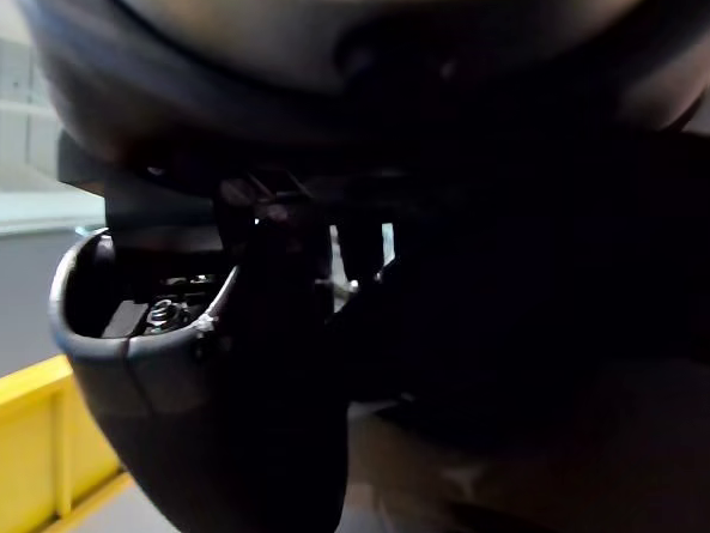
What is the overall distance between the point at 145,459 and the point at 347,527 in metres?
0.053

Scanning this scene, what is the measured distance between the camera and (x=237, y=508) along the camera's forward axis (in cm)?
6.5

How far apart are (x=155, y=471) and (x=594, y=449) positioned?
82mm

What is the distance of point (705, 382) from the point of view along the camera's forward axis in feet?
0.207

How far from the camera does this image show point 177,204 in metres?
0.067

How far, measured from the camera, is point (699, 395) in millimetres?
63

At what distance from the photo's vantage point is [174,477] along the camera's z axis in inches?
2.49

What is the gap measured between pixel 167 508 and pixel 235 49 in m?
0.081

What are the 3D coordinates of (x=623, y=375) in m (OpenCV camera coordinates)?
(0.050, 0.020, 0.066)

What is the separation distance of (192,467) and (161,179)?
0.167ft

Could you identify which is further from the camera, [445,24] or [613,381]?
[613,381]

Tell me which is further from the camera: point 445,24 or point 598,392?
point 598,392

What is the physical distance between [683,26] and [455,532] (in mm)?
95

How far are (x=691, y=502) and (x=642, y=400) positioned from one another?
2.1 centimetres

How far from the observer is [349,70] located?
1.94 inches

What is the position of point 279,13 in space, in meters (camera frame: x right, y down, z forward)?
(-0.009, -0.031, 0.045)

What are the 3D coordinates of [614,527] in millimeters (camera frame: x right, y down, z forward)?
(50, 50, 67)

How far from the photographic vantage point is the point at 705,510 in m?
0.063

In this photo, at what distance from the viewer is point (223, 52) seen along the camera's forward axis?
0.048 meters

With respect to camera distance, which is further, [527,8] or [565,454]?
[565,454]

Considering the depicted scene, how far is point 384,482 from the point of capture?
7.3cm
